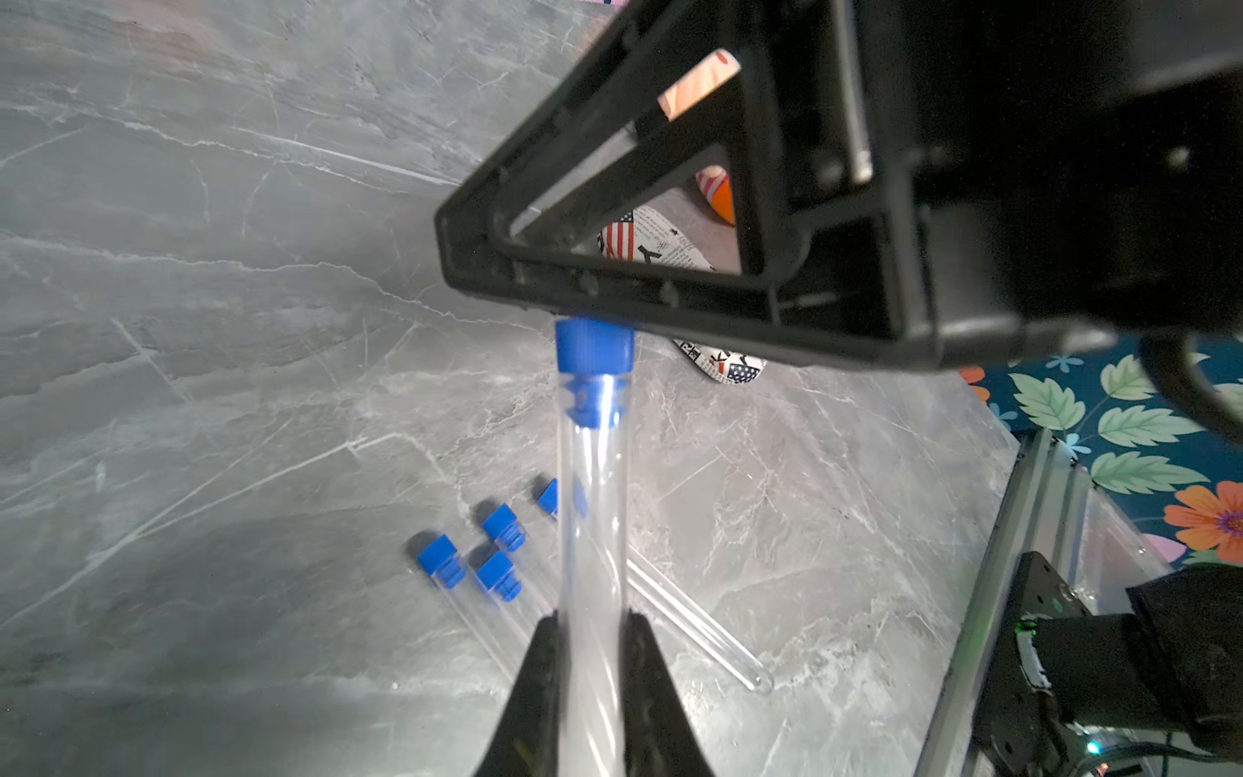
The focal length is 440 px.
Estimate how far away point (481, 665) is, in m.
0.197
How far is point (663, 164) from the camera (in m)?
0.101
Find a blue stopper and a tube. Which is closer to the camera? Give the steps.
Blue stopper: pixel (437, 559), depth ≈ 19.7 cm
Tube: pixel (593, 346), depth ≈ 8.1 cm
Compare the depths: 8.1 < 19.7
Closer to the camera: tube
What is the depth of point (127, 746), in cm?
14.7
